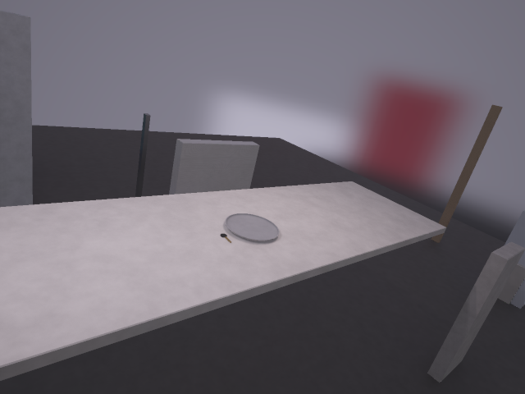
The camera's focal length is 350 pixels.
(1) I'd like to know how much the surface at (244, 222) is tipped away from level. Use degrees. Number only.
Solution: 0
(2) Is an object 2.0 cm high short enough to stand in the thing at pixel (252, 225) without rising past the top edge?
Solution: no
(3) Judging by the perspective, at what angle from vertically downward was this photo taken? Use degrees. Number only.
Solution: 69
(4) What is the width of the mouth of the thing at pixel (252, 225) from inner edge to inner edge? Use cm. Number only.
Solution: 16.6
